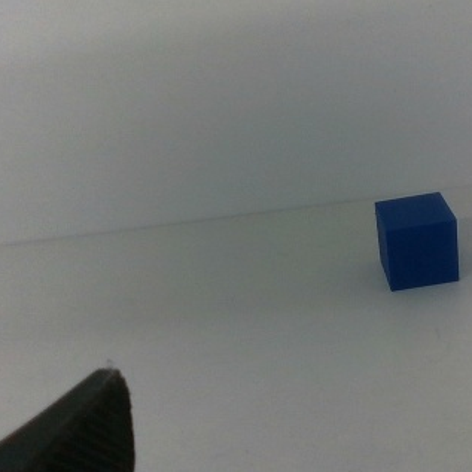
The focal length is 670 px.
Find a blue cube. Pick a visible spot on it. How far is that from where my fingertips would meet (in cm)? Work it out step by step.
Where the fingertips would meet: pixel (338, 419), depth: about 11.9 cm
Blue cube: pixel (419, 241), depth: about 47.1 cm
Forward = object depth - fingertip depth = 47.1 - 11.9 = 35.2 cm
Right of the fingertips: about 7.6 cm
Down from the fingertips: about -3.0 cm
Distance = sqrt(forward^2 + right^2 + down^2) = sqrt(35.2^2 + 7.6^2 + (-3.0)^2) = 36.1 cm
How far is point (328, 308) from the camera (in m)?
0.490
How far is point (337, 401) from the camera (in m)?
0.399
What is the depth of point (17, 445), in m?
0.088
